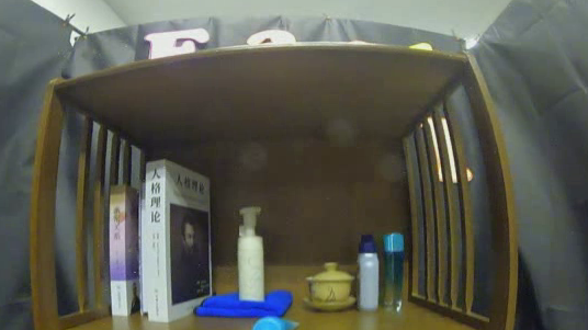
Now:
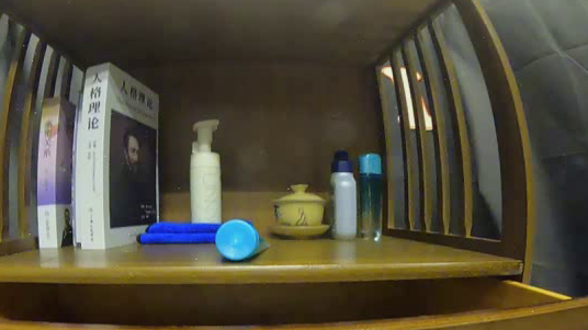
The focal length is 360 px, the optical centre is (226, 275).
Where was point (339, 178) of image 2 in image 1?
[364, 258]
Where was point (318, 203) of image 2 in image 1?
[346, 281]
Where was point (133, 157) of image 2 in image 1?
[189, 242]
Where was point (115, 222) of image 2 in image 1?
[176, 299]
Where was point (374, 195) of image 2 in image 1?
[397, 268]
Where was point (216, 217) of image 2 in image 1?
[260, 294]
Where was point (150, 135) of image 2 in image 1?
[203, 218]
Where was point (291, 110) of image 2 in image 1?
[326, 186]
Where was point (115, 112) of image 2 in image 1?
[173, 205]
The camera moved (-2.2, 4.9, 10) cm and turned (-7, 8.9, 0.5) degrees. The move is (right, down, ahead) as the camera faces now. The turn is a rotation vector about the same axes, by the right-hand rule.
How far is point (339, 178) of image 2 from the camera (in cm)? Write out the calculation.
In image 1: (364, 258)
Lens distortion: too large to triangulate
Depth ≈ 46.3 cm
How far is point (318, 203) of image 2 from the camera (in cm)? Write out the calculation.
In image 1: (346, 281)
Lens distortion: too large to triangulate
Depth ≈ 47.1 cm
